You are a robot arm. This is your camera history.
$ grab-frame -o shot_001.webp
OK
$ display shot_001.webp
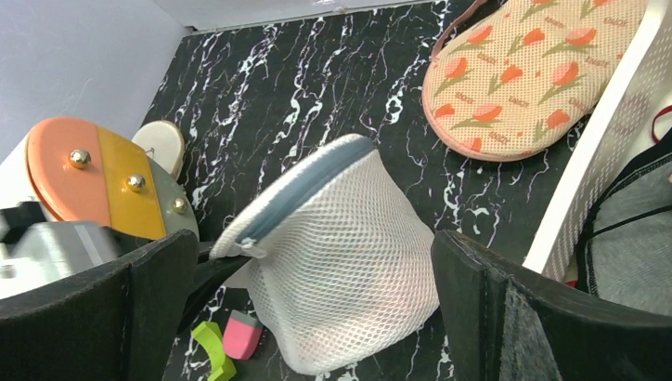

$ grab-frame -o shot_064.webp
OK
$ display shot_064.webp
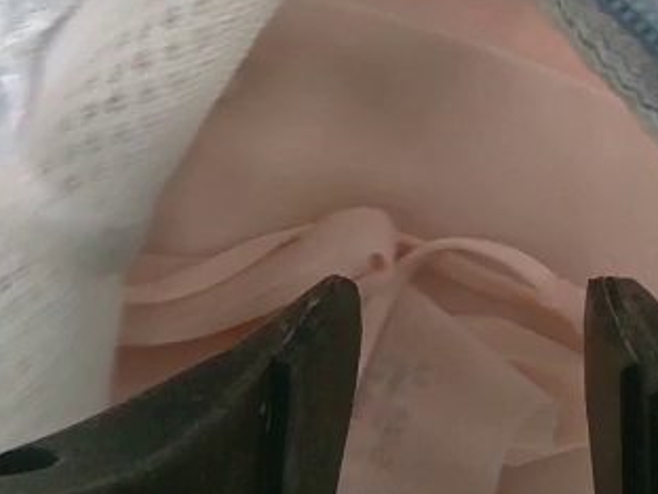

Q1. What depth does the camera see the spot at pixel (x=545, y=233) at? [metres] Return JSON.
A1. {"answer_m": 0.183}

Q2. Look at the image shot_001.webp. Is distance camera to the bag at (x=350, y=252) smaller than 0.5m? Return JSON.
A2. {"answer": true}

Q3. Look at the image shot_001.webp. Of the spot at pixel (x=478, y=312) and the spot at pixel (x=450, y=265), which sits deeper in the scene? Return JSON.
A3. {"answer": "spot at pixel (x=450, y=265)"}

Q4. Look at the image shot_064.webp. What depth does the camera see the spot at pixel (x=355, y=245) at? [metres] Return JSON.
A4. {"answer_m": 0.180}

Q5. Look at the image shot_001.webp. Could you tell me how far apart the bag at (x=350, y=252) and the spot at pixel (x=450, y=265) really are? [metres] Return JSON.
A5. {"answer_m": 0.142}

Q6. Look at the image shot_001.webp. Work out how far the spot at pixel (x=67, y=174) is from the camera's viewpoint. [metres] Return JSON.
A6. {"answer_m": 0.437}

